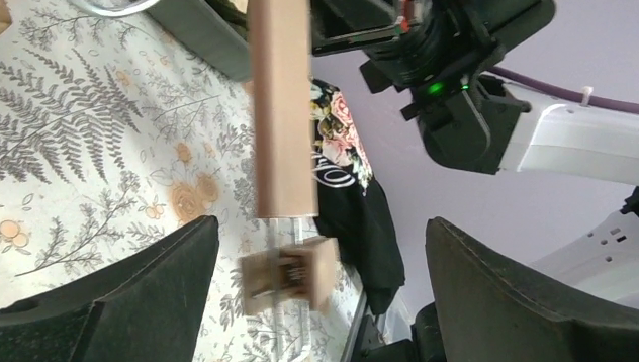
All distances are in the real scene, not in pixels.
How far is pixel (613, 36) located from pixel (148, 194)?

around 27.7 in

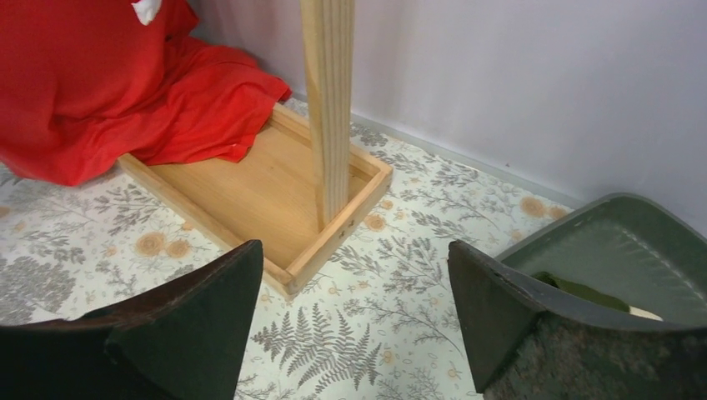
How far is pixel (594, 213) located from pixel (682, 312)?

around 6.6 in

